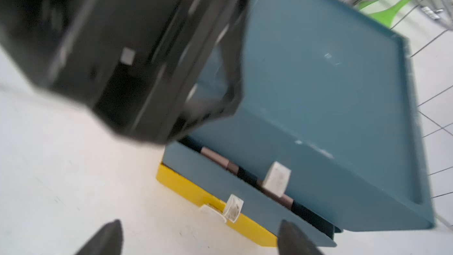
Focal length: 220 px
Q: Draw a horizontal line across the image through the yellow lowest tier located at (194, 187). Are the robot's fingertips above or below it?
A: Below.
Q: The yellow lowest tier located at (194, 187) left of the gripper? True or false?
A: True.
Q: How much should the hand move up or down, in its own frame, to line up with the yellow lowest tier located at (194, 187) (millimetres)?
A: Down by 116 mm.
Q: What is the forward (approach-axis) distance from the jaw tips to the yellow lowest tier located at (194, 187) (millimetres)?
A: Around 144 mm.
